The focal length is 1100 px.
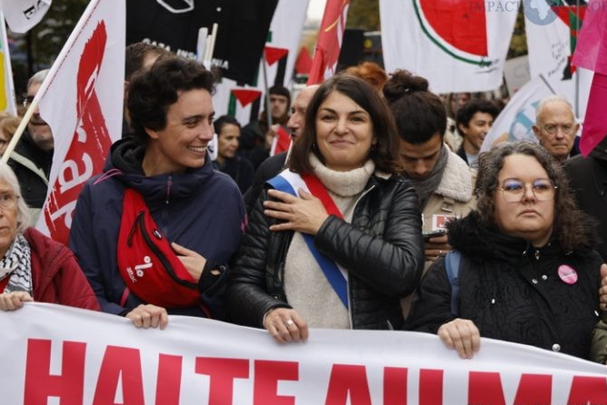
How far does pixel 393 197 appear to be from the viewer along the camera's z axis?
385 cm

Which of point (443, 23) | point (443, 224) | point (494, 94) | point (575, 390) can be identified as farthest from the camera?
point (494, 94)

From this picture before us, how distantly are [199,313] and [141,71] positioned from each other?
972 millimetres

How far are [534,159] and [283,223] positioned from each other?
0.92m

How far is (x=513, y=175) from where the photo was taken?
385 cm

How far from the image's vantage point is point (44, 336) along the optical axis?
3797 mm

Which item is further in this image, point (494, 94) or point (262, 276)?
point (494, 94)

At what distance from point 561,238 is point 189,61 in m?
1.52

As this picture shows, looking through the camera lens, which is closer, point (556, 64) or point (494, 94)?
point (556, 64)

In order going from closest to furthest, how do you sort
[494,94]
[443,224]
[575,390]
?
1. [575,390]
2. [443,224]
3. [494,94]

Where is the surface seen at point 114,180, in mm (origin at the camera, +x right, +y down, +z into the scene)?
(-699, -82, 4050)

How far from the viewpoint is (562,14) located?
870 cm

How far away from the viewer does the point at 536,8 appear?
26.8 ft

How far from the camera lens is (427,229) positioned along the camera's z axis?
4.63m

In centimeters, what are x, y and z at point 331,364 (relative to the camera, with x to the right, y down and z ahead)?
(9, 55, 375)

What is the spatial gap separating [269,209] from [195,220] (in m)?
0.34

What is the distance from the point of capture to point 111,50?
192 inches

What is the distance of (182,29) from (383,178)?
3.08 m

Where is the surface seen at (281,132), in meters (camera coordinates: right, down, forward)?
(-0.21, -0.67, 10.40)

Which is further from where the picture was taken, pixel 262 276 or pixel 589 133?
pixel 589 133

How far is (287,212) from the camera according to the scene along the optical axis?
3789mm

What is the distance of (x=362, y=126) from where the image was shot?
391cm

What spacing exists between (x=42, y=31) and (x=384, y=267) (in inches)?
721
